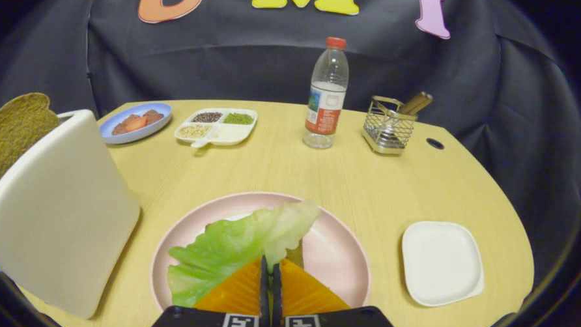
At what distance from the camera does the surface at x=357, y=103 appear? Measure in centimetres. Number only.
72.8
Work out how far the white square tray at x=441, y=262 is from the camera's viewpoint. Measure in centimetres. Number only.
19.4
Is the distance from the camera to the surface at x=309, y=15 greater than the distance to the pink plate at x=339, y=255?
Yes.
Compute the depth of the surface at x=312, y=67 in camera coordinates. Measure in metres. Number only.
0.636
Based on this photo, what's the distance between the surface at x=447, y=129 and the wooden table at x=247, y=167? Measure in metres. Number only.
0.925
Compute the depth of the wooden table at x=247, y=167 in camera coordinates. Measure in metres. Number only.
0.333
